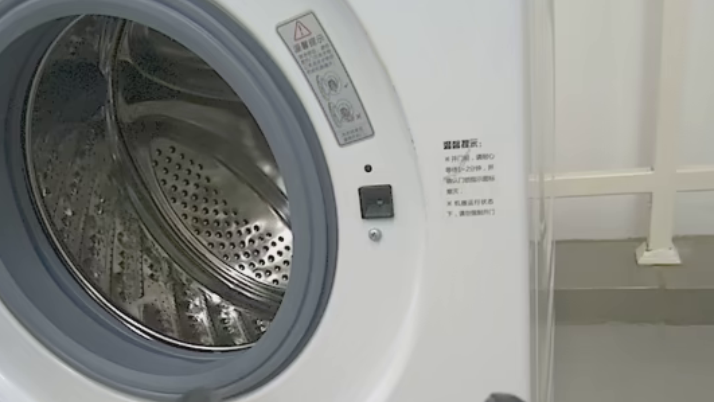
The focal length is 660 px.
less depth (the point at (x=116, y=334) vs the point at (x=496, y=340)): point at (x=496, y=340)
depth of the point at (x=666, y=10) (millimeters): 1073
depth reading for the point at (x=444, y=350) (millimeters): 421
